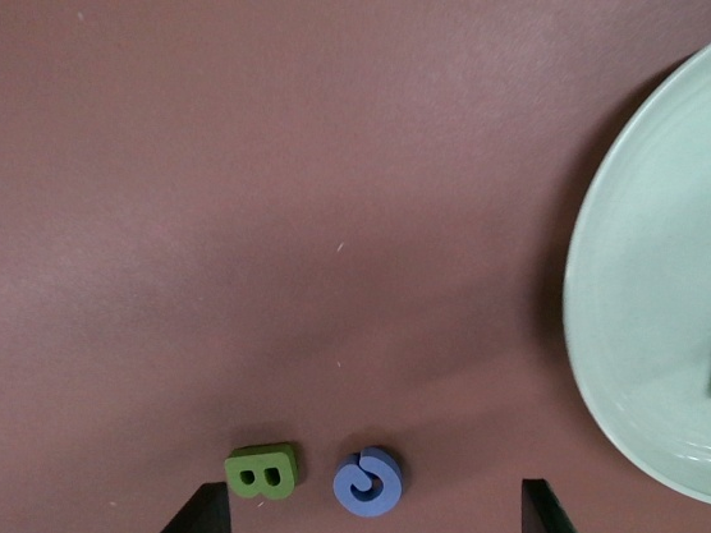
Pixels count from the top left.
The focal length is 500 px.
Input: Tell me whether the jaws would still fall short of the blue round letter once pushed 4 inches along their axis. (yes/no)
Output: No
Input: How much lateral travel brings the tool tip in line with the blue round letter (inches)?
Output: 0.3 to the left
Input: Fingertips to the mint plate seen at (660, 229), what's the distance (inches)? Digits only.
Output: 5.9
